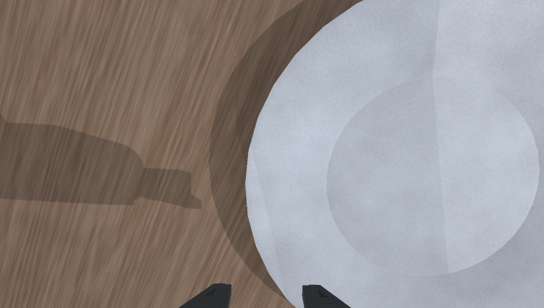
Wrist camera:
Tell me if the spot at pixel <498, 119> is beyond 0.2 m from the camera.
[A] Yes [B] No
[B] No
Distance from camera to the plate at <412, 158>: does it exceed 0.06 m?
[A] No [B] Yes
[B] Yes
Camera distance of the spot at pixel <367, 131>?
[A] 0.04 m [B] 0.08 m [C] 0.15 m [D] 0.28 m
[C] 0.15 m
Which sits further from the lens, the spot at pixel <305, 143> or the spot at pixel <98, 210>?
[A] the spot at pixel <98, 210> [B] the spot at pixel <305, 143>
[A] the spot at pixel <98, 210>
